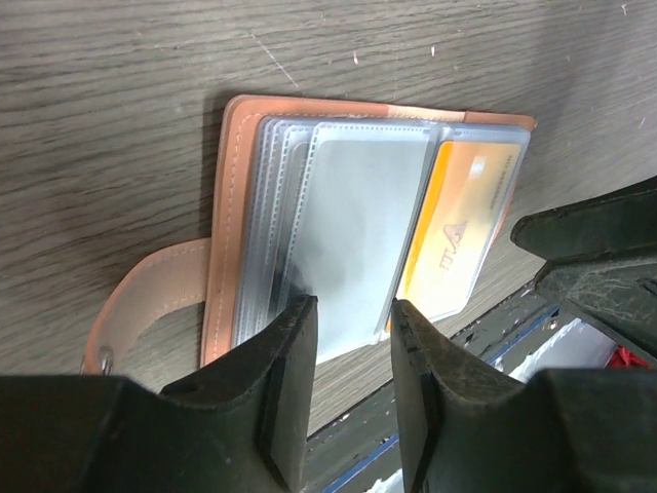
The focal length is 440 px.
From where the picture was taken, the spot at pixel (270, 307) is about 145 mm away.
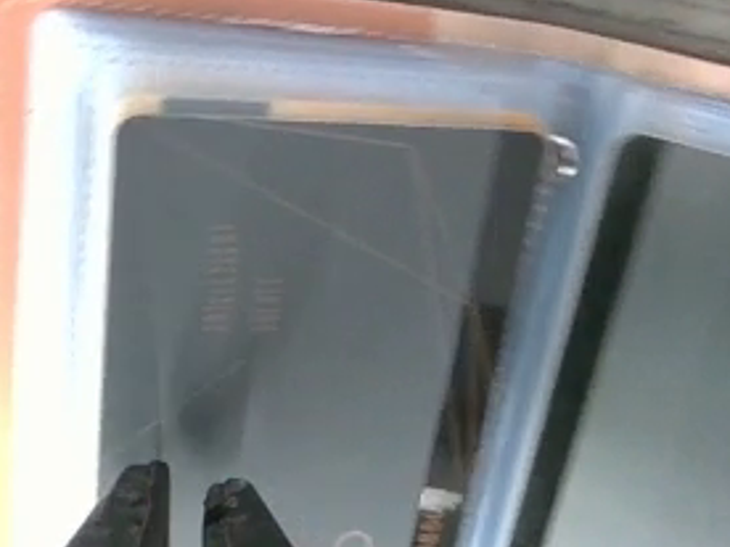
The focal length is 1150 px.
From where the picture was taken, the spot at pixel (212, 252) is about 140 mm away.
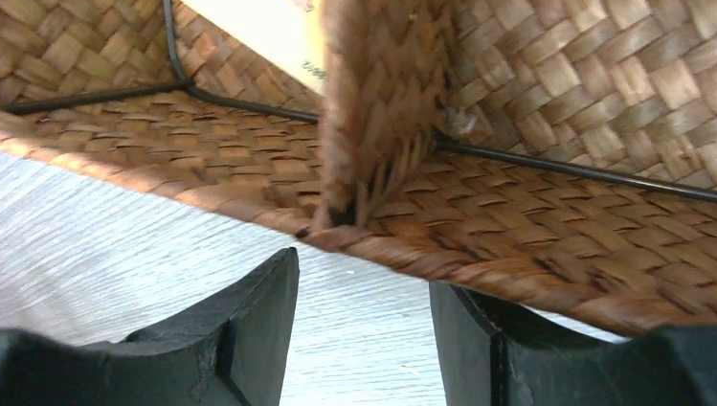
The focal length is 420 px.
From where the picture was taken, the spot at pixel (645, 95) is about 110 mm away.
